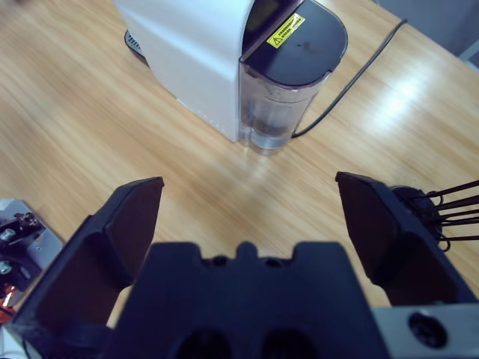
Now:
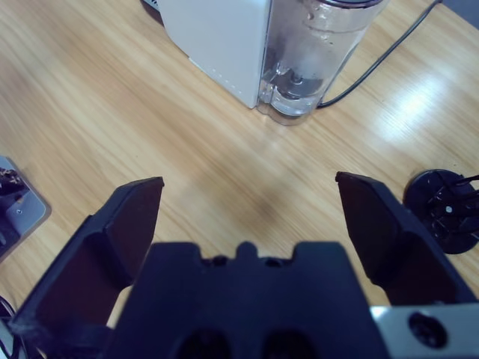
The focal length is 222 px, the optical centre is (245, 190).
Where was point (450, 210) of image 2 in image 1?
hidden
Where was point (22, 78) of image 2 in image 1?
[26, 125]
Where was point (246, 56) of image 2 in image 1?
[224, 108]
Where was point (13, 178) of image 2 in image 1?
[32, 220]
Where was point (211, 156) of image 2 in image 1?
[201, 187]
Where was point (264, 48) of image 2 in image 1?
[238, 104]
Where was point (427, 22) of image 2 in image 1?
[392, 44]
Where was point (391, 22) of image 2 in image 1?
[359, 48]
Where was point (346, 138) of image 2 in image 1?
[318, 163]
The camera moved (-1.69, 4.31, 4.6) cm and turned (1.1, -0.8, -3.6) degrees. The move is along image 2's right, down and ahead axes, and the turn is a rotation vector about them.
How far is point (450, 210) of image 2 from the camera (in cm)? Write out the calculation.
Match in image 1: hidden, so can't triangulate
Depth by eye ≈ 28.1 cm
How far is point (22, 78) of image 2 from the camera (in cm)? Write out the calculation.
Match in image 1: (26, 125)
Lens distortion: too large to triangulate
Depth by eye ≈ 30.9 cm
